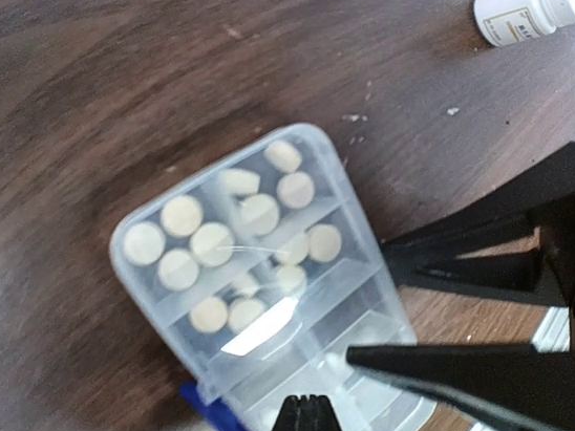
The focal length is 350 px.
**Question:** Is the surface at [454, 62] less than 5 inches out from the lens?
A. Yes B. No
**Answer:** B

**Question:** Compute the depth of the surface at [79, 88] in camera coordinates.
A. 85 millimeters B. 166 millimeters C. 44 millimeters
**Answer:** A

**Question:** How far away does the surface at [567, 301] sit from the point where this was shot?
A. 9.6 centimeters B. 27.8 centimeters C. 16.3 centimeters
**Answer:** A

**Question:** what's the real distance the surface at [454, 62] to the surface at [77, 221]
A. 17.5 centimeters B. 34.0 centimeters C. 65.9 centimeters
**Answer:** A

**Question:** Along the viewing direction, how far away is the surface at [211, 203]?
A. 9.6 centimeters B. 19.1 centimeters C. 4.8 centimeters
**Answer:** A

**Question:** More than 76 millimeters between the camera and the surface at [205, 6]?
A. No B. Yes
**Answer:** B

